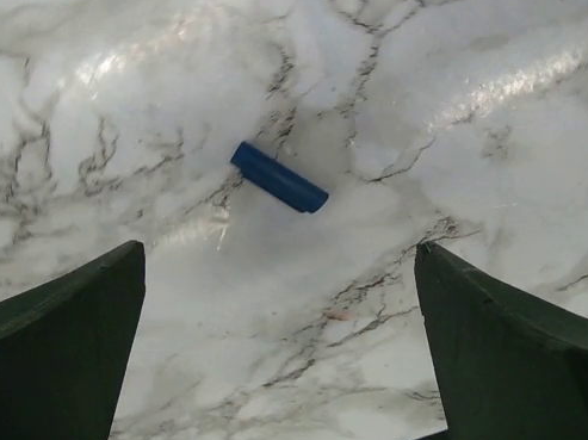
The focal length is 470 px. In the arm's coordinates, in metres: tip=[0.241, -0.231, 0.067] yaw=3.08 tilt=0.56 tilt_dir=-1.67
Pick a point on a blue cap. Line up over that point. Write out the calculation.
Blue cap: at (279, 177)
Spot straight below the gripper: (284, 202)
Offset right in the picture: about -0.002 m
Offset up in the picture: about 0.011 m
Picture right, in the arm's axes = (cos(yaw), sin(yaw)) = (cos(3.08), sin(3.08)) = (-0.998, 0.062)
Picture up, in the arm's axes = (-sin(yaw), cos(yaw)) = (-0.062, -0.998)
Move = offset right * picture right + offset up * picture up = -0.002 * (-0.998, 0.062) + 0.011 * (-0.062, -0.998) = (0.001, -0.011) m
New position = tip + move = (0.241, -0.231) + (0.001, -0.011) = (0.242, -0.242) m
Distance to move = sqrt(0.001^2 + (-0.011)^2) = 0.011 m
Lined up to begin with (within 0.02 m)? 0.011 < 0.02, so yes
